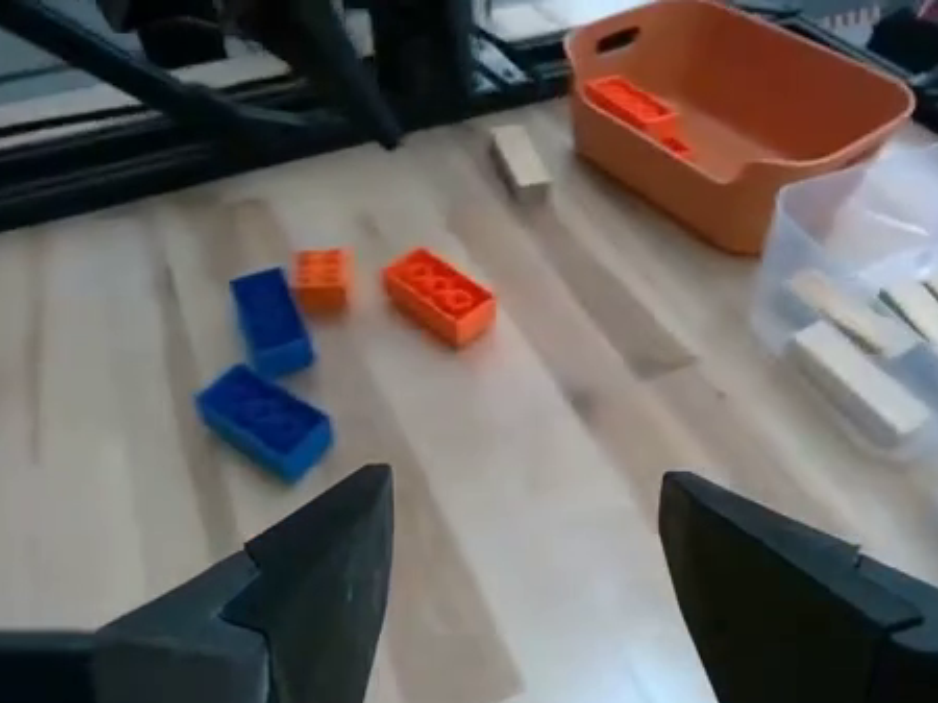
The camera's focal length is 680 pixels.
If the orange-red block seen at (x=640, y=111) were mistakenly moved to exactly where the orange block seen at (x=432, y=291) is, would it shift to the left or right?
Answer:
Left.
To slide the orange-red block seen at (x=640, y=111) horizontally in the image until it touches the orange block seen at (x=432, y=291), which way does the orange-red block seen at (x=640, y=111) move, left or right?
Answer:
Left.
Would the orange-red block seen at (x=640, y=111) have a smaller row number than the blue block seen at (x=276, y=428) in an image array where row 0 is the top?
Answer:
Yes.
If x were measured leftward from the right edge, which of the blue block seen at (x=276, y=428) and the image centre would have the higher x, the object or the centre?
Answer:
The object.
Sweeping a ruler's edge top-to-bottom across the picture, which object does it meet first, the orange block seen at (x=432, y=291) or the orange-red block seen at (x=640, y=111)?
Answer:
The orange-red block.
